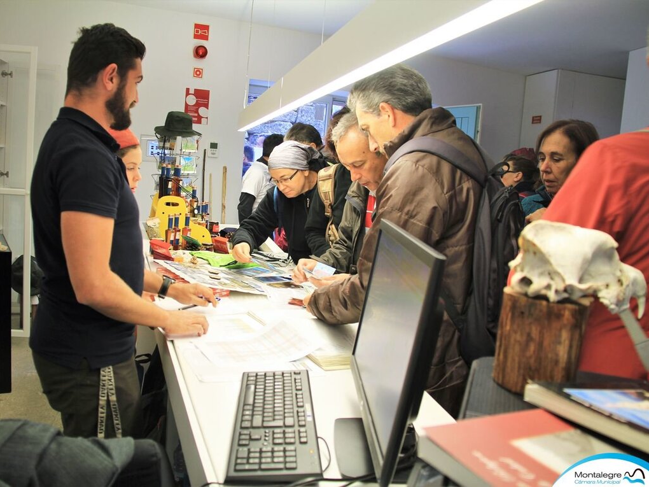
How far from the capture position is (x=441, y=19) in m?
1.02

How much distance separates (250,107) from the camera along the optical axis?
428cm

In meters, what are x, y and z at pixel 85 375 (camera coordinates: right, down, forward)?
(-0.65, 0.36, 1.35)

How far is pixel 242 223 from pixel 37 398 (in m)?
1.70

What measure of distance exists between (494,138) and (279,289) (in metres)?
5.94

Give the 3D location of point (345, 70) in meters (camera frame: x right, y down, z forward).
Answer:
(0.06, -0.53, 1.54)

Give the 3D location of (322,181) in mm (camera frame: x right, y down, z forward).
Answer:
(-13, -356, 2867)

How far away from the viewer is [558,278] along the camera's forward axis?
70 centimetres

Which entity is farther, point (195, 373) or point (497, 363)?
point (195, 373)

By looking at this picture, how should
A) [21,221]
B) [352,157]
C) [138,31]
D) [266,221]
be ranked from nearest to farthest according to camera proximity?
[352,157] → [266,221] → [21,221] → [138,31]

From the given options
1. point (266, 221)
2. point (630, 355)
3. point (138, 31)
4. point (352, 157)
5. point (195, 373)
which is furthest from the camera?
point (138, 31)

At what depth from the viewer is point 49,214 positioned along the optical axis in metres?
1.27

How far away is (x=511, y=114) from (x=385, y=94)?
6.30 metres

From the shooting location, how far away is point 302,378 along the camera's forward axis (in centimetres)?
125

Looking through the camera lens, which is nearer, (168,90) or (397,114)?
(397,114)

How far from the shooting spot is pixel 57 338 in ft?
4.39

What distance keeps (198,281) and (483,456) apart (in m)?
1.78

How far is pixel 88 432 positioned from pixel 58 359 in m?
0.23

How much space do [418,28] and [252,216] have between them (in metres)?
2.29

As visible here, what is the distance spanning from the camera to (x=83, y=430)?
1.39 m

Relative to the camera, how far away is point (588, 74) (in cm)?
693

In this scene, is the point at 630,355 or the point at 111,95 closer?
the point at 630,355

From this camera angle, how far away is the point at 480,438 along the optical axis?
0.58 m
